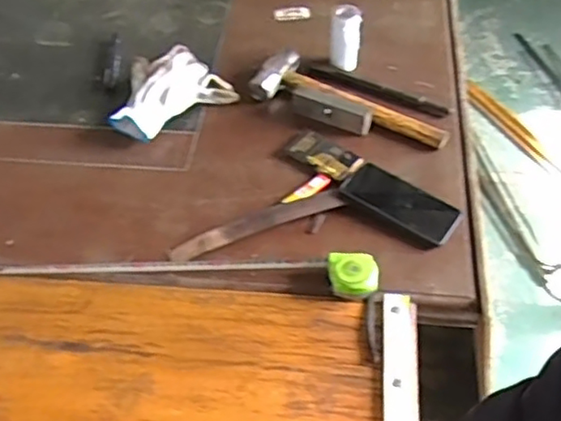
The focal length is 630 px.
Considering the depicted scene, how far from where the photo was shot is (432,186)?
0.89m

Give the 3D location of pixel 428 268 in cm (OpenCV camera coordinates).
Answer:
(18.8, 7.4, 79.3)

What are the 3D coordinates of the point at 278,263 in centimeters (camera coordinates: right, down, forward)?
(-0.2, 6.8, 80.2)

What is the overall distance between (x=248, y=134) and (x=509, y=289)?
986mm

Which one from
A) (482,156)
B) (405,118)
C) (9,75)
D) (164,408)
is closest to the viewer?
(164,408)

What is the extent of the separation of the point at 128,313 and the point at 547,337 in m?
1.16

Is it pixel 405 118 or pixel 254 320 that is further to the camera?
pixel 405 118

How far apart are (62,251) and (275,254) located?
11.07 inches

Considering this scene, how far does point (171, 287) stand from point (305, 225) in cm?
19.3

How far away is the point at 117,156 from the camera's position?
3.061 feet

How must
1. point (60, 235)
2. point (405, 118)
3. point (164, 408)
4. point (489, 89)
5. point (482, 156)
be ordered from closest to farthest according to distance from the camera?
point (164, 408), point (60, 235), point (405, 118), point (482, 156), point (489, 89)

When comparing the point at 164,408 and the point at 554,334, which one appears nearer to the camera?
the point at 164,408

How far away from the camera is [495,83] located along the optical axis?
2148mm

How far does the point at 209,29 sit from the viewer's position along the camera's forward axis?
115.2 centimetres

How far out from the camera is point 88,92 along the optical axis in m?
1.04

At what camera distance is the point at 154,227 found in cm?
85.3

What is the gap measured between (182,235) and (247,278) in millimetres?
115

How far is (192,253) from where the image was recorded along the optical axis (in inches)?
32.08

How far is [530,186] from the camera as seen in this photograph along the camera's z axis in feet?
6.10

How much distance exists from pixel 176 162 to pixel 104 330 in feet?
0.92

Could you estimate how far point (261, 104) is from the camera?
1003 mm

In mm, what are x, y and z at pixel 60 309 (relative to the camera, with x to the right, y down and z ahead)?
(-271, 122, 779)

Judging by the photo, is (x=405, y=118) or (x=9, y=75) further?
(x=9, y=75)
